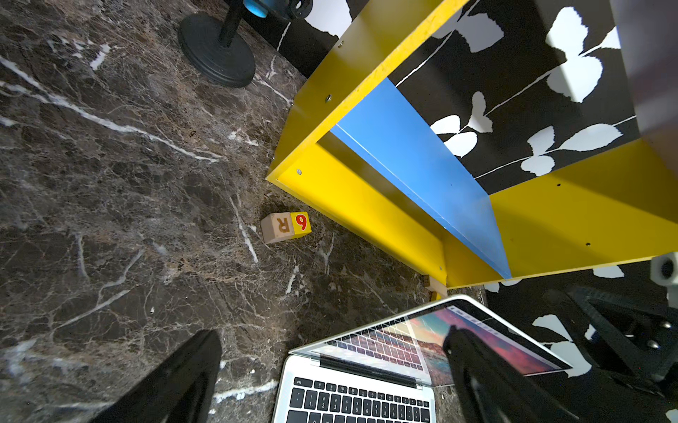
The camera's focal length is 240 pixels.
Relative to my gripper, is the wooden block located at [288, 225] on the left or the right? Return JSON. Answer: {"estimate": "left"}
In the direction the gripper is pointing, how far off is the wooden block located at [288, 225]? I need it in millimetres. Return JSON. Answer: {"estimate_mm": 200}
